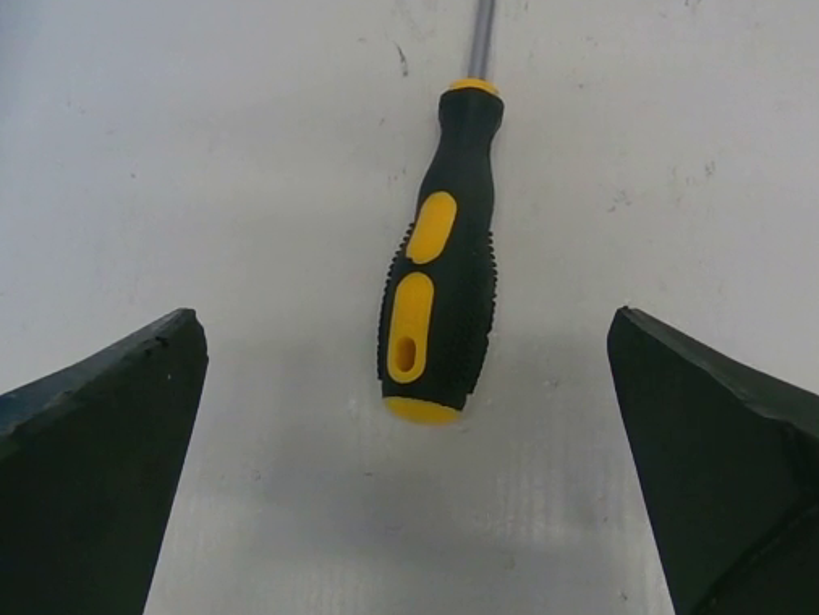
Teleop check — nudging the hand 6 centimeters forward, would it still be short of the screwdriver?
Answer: No.
